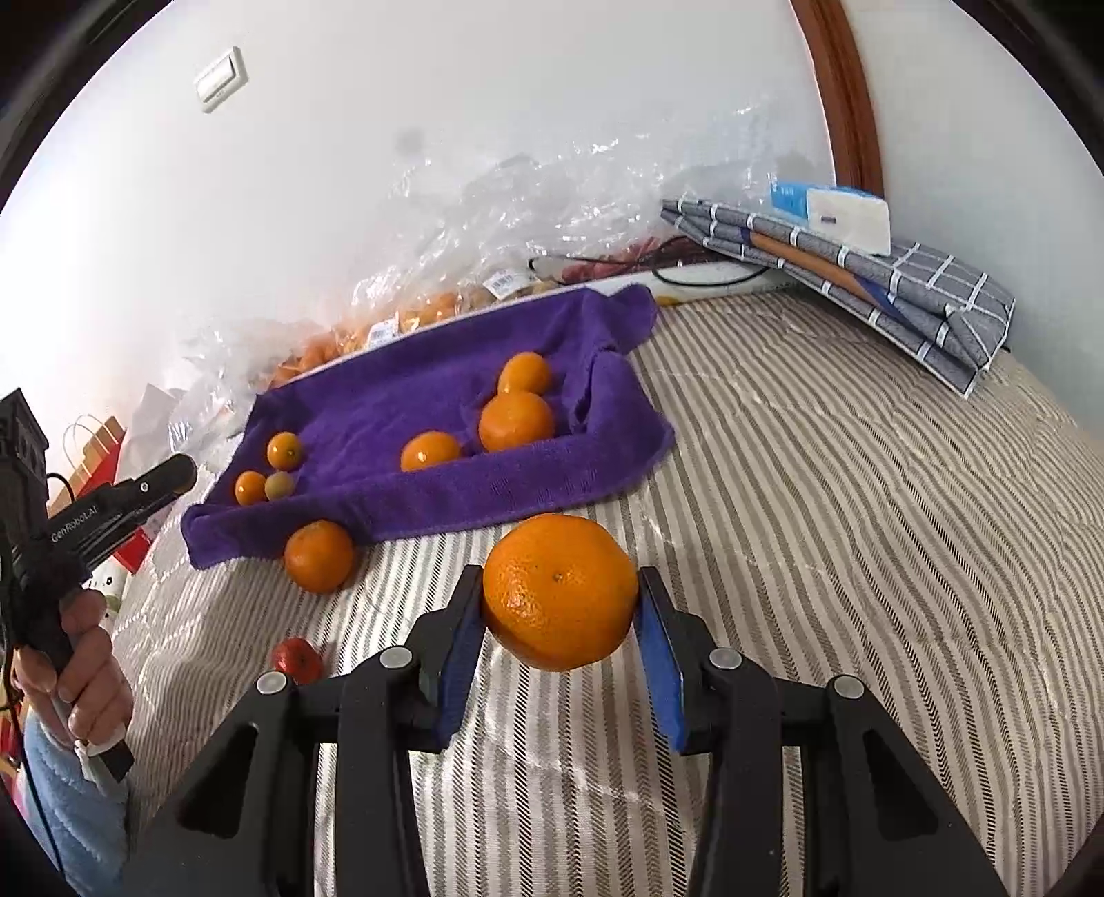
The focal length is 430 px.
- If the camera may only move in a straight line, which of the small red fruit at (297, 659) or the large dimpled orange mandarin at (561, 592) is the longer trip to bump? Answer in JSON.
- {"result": "the small red fruit"}
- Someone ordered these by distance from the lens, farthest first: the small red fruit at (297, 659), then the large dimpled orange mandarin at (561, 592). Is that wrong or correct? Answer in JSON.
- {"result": "correct"}
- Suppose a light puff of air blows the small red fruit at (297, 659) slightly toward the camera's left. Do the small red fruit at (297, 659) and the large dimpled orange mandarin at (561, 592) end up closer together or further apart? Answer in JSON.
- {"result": "further apart"}
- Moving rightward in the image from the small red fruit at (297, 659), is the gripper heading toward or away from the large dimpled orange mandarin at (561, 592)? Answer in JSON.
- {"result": "toward"}
